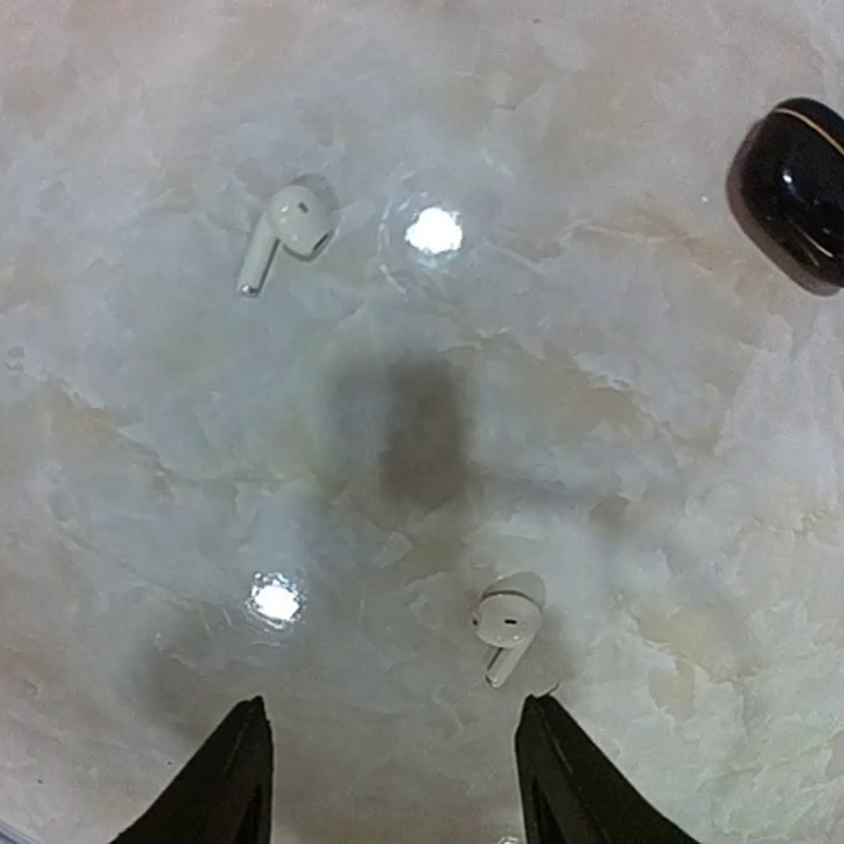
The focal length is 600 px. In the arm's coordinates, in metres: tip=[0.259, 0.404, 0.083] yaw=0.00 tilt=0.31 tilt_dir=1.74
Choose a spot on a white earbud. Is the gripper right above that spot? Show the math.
White earbud: pixel (509, 616)
Where the gripper would land: (406, 571)
Gap right in the image ~ 0.029 m
Gap up in the image ~ -0.015 m
Image right, in the arm's axes = (cos(yaw), sin(yaw)) = (cos(0.00), sin(0.00)) = (1.000, 0.000)
Image up, in the arm's axes = (-sin(yaw), cos(yaw)) = (0.000, 1.000)
Move = gap right * image right + gap up * image up = 0.029 * (1.000, 0.000) + (-0.015) * (0.000, 1.000) = (0.029, -0.015) m
Goal = tip + move = (0.259, 0.404) + (0.029, -0.015) = (0.288, 0.389) m
Length of the move = sqrt(0.029**2 + (-0.015)**2) = 0.033 m
Lined up (within 0.02 m)? 0.033 >= 0.02, so no
